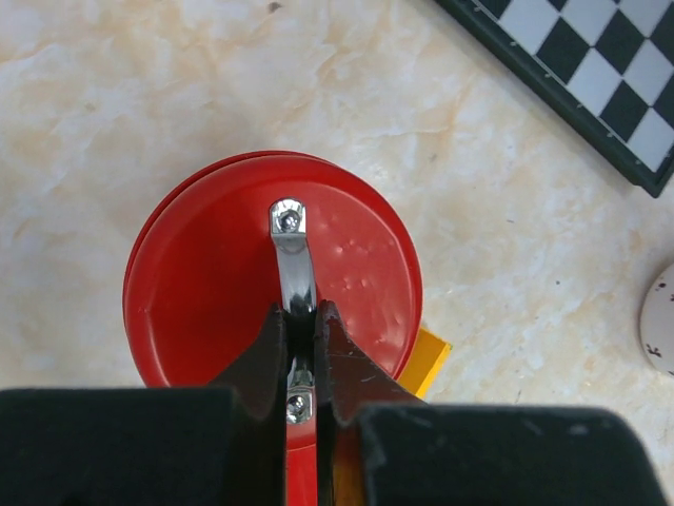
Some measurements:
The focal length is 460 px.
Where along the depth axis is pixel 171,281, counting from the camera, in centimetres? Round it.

~14 centimetres

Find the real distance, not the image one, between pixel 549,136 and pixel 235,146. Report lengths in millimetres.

~242 millimetres

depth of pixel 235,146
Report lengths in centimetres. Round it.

~29 centimetres

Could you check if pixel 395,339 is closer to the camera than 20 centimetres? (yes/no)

Yes

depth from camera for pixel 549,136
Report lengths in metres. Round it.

~0.36 metres

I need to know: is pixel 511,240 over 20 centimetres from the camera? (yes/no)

Yes

